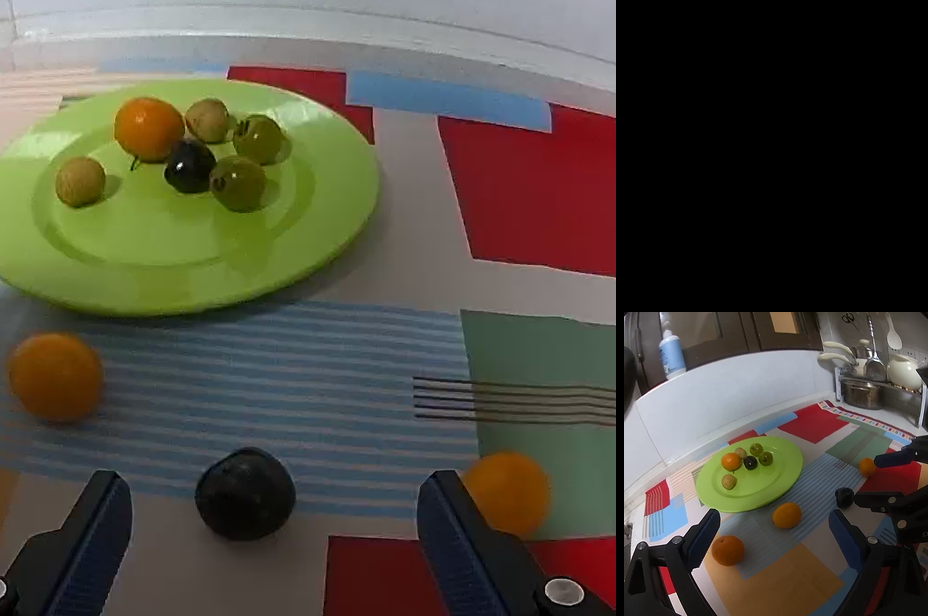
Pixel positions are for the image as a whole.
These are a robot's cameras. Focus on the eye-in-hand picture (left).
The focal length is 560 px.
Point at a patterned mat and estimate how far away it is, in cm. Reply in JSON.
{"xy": [584, 214], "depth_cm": 30.1}
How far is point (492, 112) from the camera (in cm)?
36.3
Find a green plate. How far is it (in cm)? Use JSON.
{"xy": [311, 242], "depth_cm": 24.7}
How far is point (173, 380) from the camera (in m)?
0.215
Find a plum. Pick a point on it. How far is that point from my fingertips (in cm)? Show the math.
Where the fingertips would meet: at (278, 483), depth ≈ 12.9 cm
Plum: at (244, 492), depth ≈ 15.9 cm
Forward = object depth − fingertip depth = 15.9 − 12.9 = 3.0 cm
Right of the fingertips ≈ -1.0 cm
Down from the fingertips ≈ 1.2 cm
Total distance = √(forward² + right² + down²) = √(3.0² + (-1.0)² + 1.2²) = 3.4 cm
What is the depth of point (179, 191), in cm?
29.1
